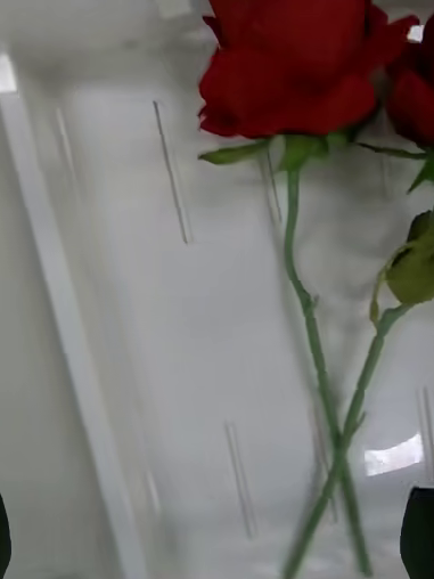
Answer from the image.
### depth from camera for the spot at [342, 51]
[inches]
About 6.4 inches

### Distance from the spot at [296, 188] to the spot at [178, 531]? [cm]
About 20.9 centimeters

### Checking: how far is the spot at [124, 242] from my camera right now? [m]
About 0.239 meters

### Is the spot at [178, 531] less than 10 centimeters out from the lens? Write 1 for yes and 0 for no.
0

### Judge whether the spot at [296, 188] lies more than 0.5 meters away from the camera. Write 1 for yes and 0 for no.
0

